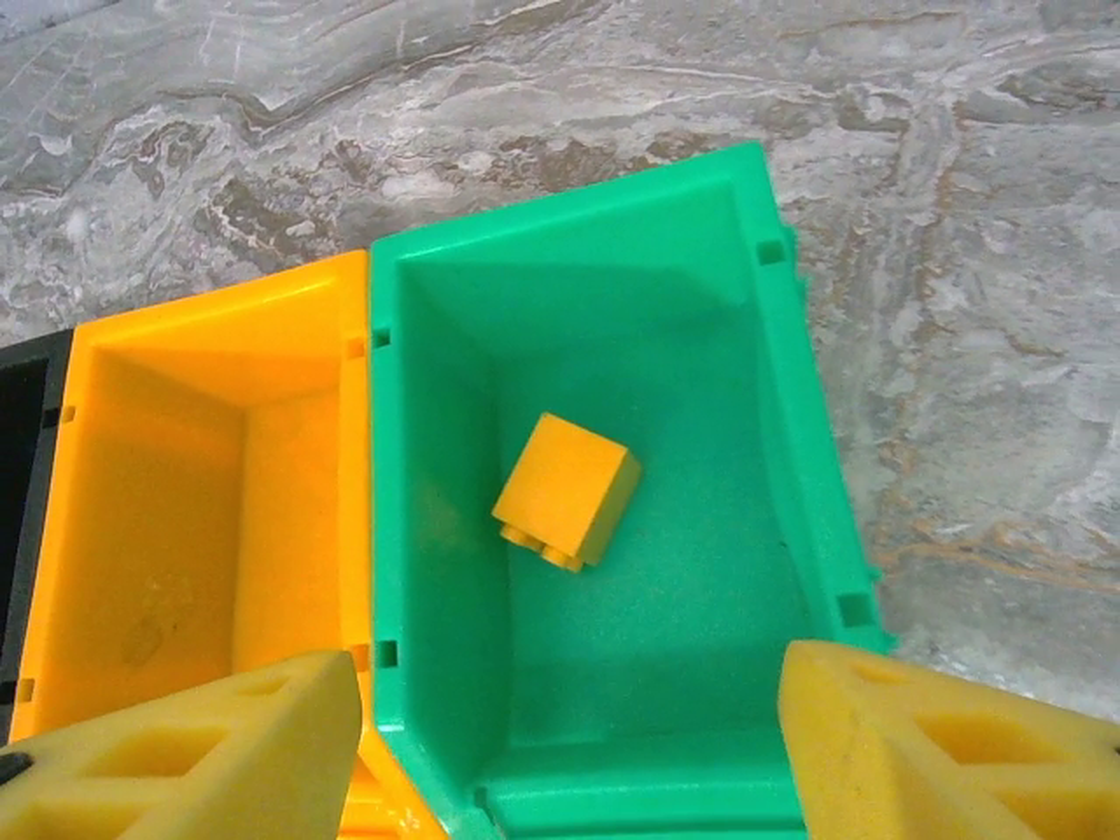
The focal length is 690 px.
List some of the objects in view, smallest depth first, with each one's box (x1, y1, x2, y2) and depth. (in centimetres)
yellow toy block: [494, 413, 640, 572], 21.8 cm
green plastic bin: [373, 145, 889, 840], 24.9 cm
orange plastic bin: [10, 252, 441, 836], 26.2 cm

